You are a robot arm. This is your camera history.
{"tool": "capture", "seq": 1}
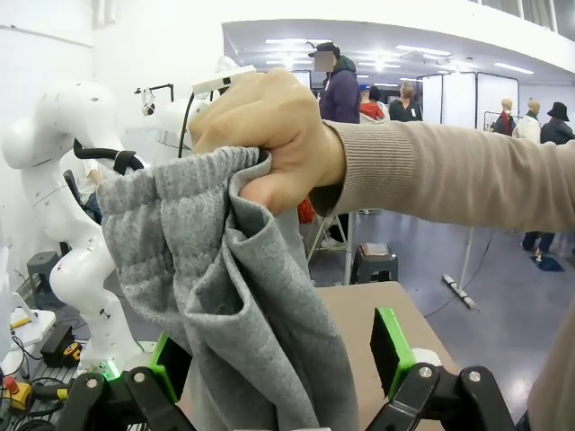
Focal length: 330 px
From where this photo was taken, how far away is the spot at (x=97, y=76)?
Roughly 326.1 cm
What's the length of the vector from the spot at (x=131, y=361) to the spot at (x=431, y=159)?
Roughly 84.8 cm
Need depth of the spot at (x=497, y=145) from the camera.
Roughly 28.3 cm
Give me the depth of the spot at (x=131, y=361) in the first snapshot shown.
Roughly 76.0 cm
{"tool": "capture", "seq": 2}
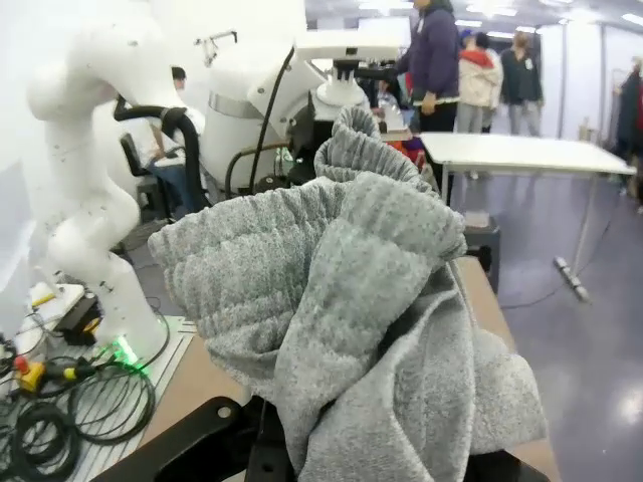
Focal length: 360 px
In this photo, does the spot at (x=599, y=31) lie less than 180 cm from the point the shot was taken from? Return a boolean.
False
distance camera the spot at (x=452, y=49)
Roughly 199.8 cm
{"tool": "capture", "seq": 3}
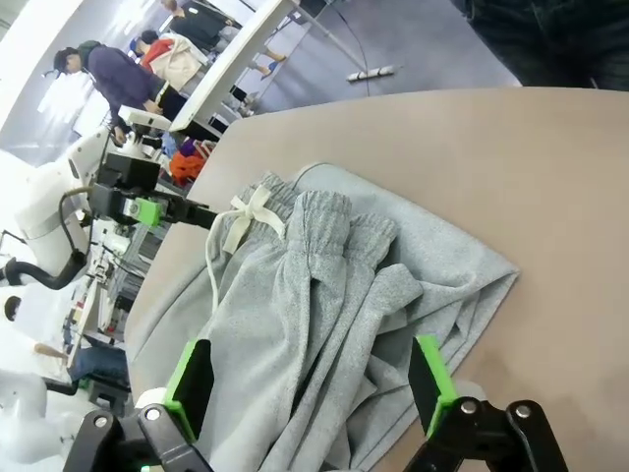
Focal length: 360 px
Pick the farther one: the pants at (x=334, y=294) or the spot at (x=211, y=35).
The spot at (x=211, y=35)
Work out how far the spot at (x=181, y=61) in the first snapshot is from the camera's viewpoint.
Roughly 337.8 cm
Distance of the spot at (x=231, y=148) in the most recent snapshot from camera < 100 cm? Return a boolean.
True
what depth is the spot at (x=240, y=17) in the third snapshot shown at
Roughly 485.9 cm
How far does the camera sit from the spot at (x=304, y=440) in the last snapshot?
Roughly 18.9 cm
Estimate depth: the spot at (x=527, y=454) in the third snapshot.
Roughly 6.9 cm
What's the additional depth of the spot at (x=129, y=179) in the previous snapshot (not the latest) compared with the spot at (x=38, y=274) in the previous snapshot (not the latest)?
Roughly 218.7 cm
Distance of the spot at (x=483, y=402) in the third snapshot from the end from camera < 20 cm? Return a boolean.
True
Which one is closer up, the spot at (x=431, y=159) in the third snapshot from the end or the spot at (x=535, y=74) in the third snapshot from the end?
The spot at (x=431, y=159) in the third snapshot from the end
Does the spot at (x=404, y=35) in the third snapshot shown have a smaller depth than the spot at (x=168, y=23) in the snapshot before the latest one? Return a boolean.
True
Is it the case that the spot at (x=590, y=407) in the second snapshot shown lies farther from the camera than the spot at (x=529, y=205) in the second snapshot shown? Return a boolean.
False
